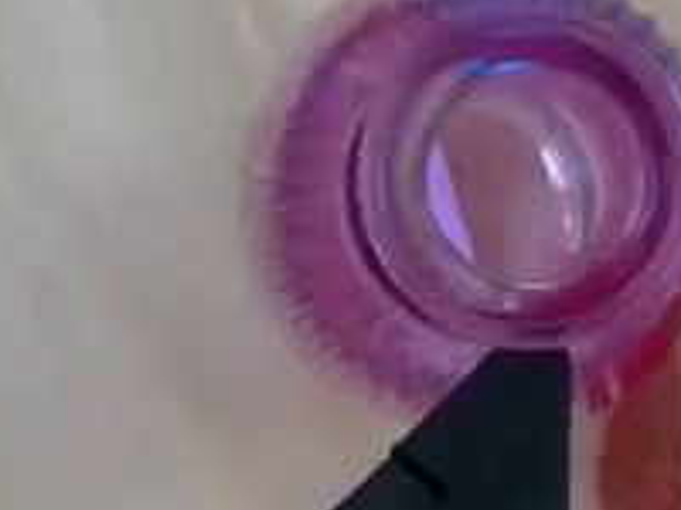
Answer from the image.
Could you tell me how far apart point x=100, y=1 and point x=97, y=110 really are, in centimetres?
2.1
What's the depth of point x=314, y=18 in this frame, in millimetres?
220
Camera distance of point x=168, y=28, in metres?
0.221
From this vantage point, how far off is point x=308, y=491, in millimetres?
222
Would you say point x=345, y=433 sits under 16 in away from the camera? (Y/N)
Y
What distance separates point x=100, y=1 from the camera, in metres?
0.222
